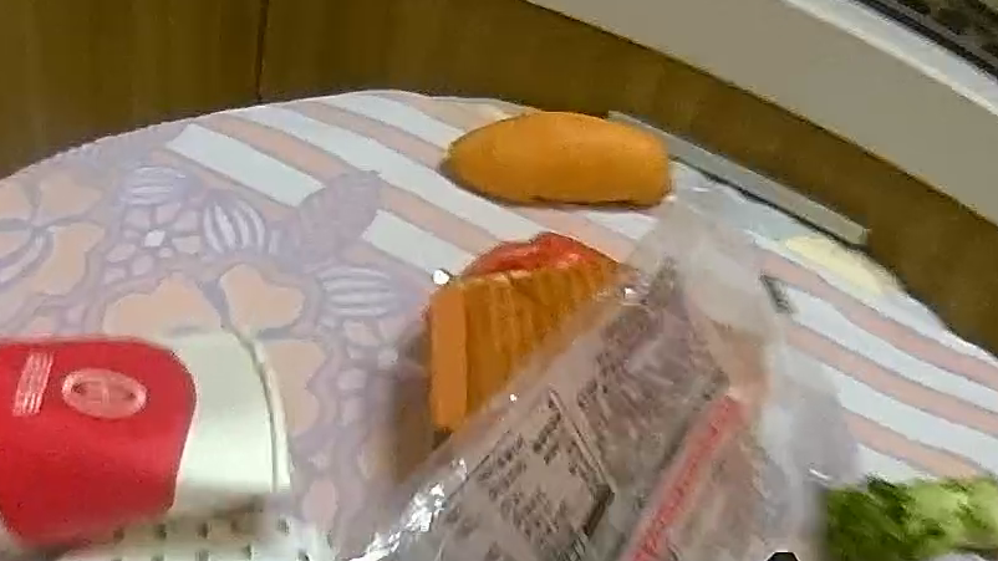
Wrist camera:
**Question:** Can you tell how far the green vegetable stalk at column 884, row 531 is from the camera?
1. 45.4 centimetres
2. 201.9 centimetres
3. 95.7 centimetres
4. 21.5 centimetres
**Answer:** 4. 21.5 centimetres

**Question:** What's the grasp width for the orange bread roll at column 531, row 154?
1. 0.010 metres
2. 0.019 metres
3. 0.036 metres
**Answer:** 3. 0.036 metres

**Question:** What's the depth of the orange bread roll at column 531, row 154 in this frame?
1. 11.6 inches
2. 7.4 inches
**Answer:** 1. 11.6 inches

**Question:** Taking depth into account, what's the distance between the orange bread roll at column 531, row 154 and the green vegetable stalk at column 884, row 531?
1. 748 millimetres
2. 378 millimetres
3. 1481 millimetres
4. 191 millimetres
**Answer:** 4. 191 millimetres

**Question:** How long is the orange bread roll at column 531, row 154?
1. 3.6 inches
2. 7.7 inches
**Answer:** 1. 3.6 inches

